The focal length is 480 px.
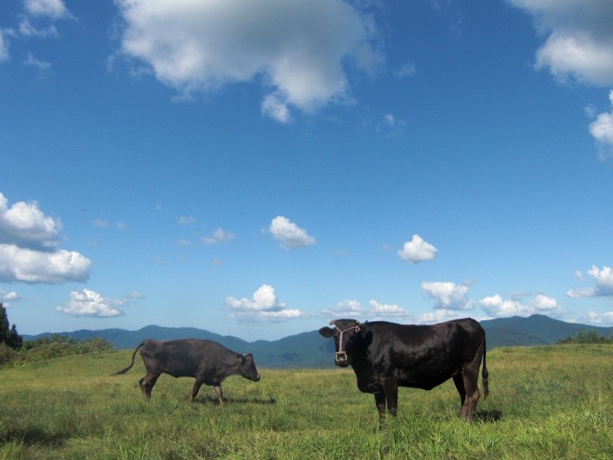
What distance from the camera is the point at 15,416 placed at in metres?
9.48

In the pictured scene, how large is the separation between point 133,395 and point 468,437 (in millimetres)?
12779

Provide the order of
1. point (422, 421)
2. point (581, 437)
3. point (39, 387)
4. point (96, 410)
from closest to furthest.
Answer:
point (581, 437) < point (422, 421) < point (96, 410) < point (39, 387)

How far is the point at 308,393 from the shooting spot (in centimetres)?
1728

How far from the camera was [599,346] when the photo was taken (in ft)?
106

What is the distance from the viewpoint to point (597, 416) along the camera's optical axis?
742 cm

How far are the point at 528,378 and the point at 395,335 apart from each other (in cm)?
928

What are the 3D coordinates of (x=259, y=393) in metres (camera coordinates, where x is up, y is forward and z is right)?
(-5.80, 17.12, -1.67)

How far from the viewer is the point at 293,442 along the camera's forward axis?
7056mm

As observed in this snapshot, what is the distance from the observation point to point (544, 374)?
60.3 feet

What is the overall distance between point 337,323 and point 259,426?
99.2 inches

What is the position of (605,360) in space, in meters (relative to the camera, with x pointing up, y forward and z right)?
(-6.31, 22.97, 14.46)

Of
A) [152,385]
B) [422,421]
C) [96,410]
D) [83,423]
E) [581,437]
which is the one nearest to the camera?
[581,437]

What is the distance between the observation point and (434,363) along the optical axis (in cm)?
1007

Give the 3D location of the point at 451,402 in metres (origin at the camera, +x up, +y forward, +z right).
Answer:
(-4.28, 11.88, 3.59)

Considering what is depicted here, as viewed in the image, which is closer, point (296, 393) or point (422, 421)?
point (422, 421)

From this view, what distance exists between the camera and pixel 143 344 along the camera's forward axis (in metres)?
16.4

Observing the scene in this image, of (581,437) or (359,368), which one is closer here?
(581,437)

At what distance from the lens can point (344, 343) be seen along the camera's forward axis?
32.4 ft

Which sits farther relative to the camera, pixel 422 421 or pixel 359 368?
pixel 359 368

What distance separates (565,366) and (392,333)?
1443 cm

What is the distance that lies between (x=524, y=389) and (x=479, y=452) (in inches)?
348

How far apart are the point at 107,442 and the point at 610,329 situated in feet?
202
